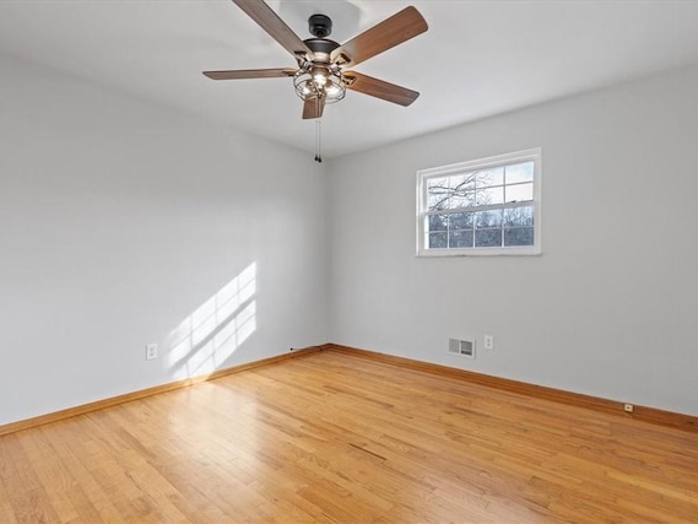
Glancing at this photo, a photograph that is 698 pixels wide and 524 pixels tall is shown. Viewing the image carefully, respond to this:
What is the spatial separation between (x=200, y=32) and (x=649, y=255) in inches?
132

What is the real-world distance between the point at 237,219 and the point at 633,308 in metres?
3.55

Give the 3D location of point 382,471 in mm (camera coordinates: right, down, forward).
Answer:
(179, 1125, 1957)

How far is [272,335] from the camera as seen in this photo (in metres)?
4.15

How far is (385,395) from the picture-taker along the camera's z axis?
10.1 feet

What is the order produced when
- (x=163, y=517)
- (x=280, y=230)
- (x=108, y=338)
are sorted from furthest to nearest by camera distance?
1. (x=280, y=230)
2. (x=108, y=338)
3. (x=163, y=517)

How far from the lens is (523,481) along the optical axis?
6.10 feet

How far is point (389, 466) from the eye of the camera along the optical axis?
2.00m

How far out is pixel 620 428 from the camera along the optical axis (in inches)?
96.0

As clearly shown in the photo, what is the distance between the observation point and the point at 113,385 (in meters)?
2.92

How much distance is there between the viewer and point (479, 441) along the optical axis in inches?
90.0

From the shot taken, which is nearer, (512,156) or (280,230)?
(512,156)

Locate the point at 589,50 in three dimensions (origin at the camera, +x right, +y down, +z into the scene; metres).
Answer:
(1.53, -1.34, 2.29)

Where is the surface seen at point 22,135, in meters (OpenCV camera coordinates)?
(-2.23, -0.86, 2.54)

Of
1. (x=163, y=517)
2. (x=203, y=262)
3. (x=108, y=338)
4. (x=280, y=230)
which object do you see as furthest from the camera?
(x=280, y=230)

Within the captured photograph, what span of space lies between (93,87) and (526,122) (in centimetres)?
353

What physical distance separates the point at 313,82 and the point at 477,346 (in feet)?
8.79

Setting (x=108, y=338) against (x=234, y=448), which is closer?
(x=234, y=448)

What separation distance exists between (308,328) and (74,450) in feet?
8.63

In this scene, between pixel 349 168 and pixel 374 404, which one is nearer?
pixel 374 404

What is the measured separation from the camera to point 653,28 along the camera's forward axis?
2.07 metres

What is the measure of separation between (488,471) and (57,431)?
2.74 meters

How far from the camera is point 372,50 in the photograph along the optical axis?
6.04ft
